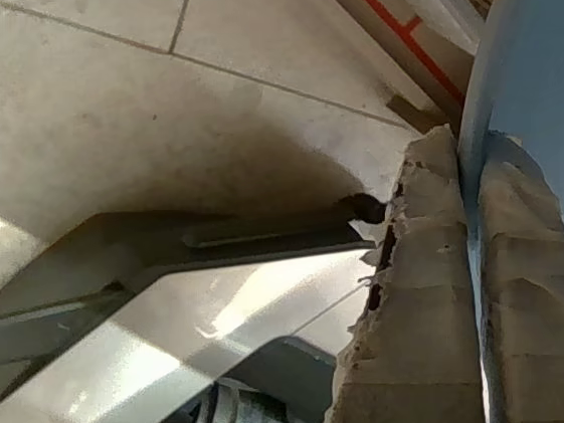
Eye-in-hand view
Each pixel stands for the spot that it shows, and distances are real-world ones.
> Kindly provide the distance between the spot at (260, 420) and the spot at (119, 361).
Best guess: 17.9 cm.
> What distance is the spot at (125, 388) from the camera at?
47.7 cm or so.
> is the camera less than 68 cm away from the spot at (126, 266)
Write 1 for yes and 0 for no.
1
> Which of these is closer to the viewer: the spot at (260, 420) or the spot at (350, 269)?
The spot at (350, 269) is nearer.
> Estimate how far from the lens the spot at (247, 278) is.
That's 47.2 cm.
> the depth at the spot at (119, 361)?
Close to 47.5 cm.
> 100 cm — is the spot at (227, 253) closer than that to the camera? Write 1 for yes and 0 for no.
1
